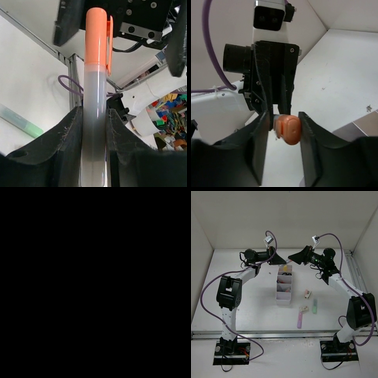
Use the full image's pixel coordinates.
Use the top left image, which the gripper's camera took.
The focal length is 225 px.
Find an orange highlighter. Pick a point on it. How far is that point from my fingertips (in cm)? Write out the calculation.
Where the fingertips would meet: pixel (93, 111), depth ≈ 14.9 cm
Orange highlighter: pixel (95, 111), depth ≈ 13.1 cm
Ahead = object depth − fingertip depth = 13.1 − 14.9 = -1.8 cm
Right of the fingertips ≈ 0.2 cm
Down from the fingertips ≈ -0.2 cm
Distance = √(ahead² + right² + down²) = √((-1.8)² + 0.2² + (-0.2)²) = 1.8 cm
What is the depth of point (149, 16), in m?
0.201
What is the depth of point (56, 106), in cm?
60.6
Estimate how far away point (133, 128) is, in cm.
94.8
